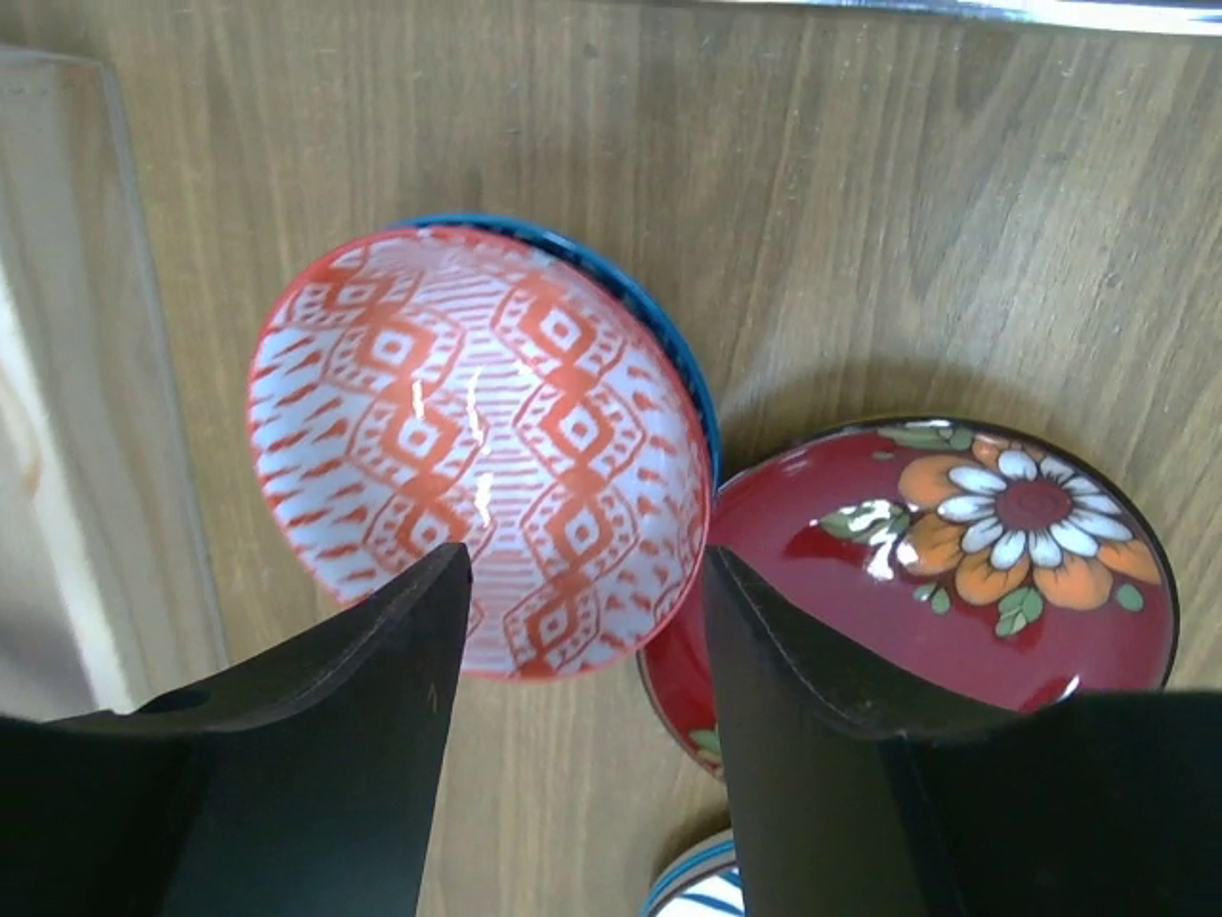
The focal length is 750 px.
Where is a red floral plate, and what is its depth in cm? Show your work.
Pixel: (965, 549)
Edge pixels: (778, 457), (1173, 654)
Apparent span = √((1173 - 778)² + (654 - 457)²) = 441 px
Actual span ≈ 13.0 cm
Distance from the camera = focal length × actual span / apparent span = 750 × 13.0 / 441 = 22.1 cm
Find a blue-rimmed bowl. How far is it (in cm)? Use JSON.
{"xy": [634, 297], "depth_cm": 16.6}
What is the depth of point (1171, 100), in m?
0.175
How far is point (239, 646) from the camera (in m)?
0.334
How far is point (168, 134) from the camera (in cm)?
22.8
